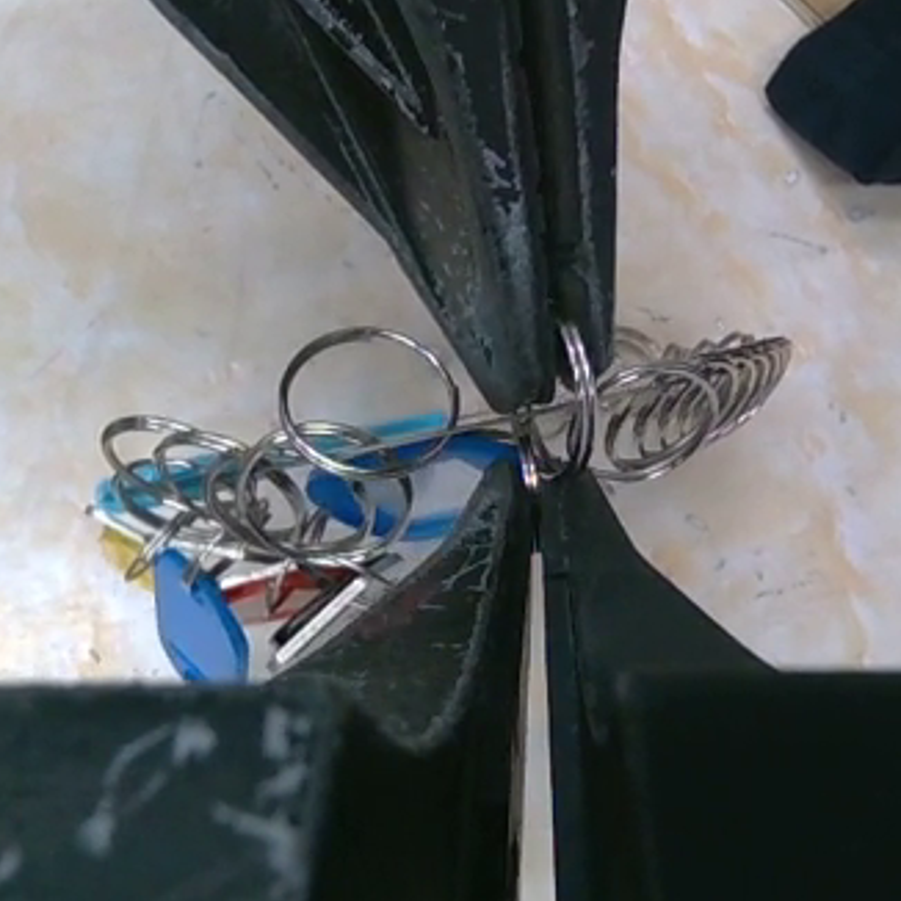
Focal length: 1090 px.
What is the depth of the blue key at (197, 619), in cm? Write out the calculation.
True size ~ 1.7 cm
Opposite edges: (162, 637), (228, 604)
Size in the image = sqrt((228 - 162)**2 + (637 - 604)**2) = 74 px
Depth = focal length * true size / size in the image = 1090 * 1.7 / 74 = 25.0 cm
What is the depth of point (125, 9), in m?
0.301
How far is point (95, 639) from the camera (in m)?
0.254
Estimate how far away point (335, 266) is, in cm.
29.6
